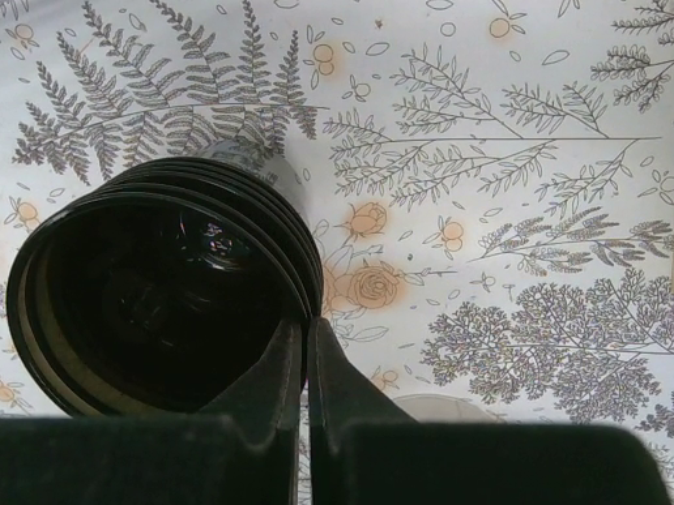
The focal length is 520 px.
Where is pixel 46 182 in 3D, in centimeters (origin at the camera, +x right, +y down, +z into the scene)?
(-15.3, -3.7, 26.2)

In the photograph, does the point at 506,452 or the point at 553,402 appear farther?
the point at 553,402

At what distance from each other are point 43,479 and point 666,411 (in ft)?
1.215

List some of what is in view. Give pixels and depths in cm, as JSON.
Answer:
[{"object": "cups", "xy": [167, 291], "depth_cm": 19.7}]

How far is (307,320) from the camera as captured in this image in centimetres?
14.9

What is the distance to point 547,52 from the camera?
0.235m

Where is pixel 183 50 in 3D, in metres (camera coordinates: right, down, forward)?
(-0.071, -0.094, 0.235)

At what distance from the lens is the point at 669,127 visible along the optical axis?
0.249m

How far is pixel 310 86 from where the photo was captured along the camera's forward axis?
0.794 ft

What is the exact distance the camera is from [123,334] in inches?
6.94

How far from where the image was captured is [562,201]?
264mm

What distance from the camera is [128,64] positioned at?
23.8cm

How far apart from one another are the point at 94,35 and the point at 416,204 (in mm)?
173

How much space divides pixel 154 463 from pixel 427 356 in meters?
0.284

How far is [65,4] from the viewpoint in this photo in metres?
0.228

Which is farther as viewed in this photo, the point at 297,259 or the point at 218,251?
the point at 218,251

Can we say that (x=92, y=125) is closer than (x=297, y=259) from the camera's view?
No

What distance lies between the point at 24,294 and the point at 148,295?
4.8 centimetres
